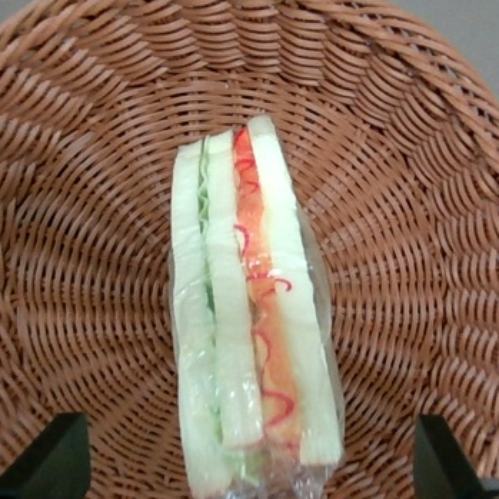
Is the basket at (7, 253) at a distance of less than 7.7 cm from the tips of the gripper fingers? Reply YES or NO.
NO
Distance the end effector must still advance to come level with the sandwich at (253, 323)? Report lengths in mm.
23
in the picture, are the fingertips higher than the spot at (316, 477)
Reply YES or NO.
YES
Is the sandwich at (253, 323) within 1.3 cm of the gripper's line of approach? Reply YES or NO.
NO
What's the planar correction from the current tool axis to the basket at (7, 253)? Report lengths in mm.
left by 130 / up by 30
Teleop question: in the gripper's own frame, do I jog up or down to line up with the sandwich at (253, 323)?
up
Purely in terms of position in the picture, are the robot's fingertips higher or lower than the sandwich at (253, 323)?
lower
